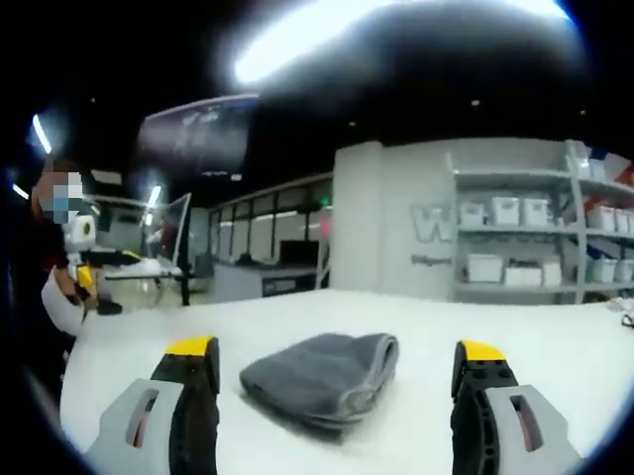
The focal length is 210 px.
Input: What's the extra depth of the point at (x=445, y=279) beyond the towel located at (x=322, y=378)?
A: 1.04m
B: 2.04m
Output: B
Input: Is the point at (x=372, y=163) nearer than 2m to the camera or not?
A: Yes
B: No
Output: B
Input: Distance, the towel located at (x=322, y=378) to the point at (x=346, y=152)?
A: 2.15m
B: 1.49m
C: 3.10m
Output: C
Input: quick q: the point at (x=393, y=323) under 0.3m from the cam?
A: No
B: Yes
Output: A
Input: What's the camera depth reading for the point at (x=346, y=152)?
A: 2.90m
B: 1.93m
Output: A
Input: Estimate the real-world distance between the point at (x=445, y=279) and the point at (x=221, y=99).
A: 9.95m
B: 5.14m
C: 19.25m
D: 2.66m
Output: D
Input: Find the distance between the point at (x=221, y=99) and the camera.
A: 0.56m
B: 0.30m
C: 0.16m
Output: A
